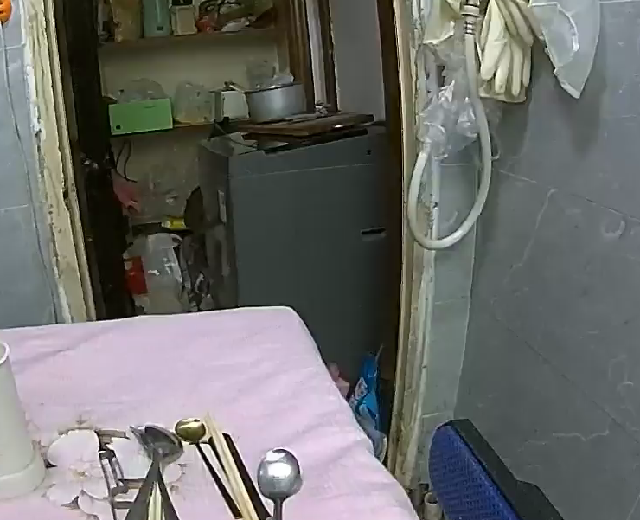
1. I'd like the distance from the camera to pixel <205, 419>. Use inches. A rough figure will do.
19 in
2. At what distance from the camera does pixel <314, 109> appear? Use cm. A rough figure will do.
198 cm
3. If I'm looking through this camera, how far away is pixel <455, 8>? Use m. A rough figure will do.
0.85 m
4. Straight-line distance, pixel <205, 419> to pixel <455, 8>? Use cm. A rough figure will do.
79 cm
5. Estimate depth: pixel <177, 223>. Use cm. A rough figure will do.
209 cm
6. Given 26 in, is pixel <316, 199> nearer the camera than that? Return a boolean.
false
